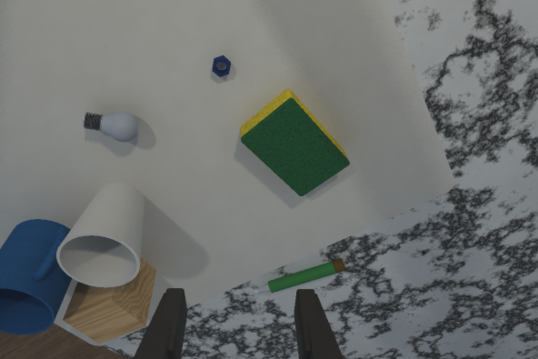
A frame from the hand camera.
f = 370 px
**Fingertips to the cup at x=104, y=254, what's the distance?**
The fingertips are 0.322 metres from the cup at x=104, y=254.

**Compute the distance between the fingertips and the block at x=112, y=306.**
0.343 metres, roughly.

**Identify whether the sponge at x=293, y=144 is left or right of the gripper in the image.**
Right, as far as I can tell.

